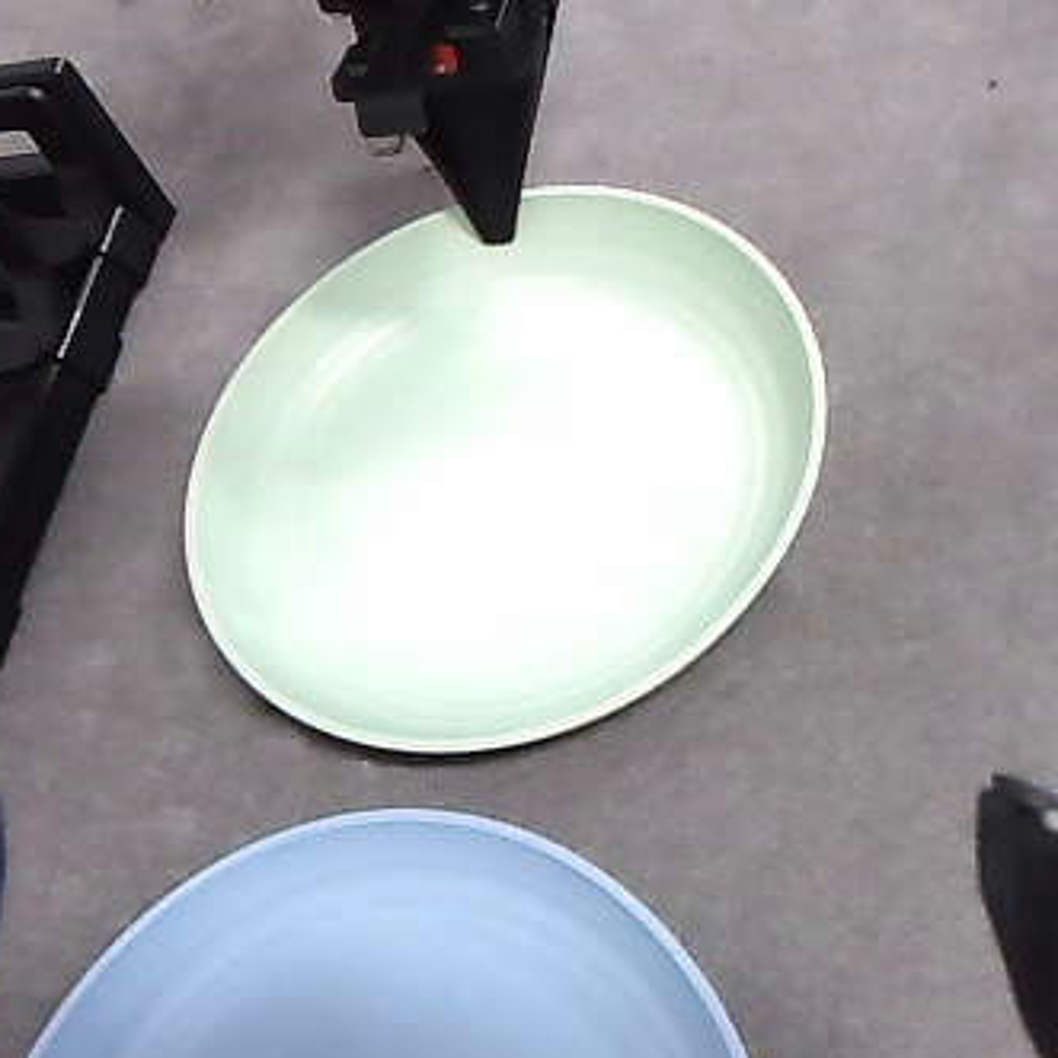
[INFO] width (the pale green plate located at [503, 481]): 7.9 inches
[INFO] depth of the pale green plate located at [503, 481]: 17.8 inches
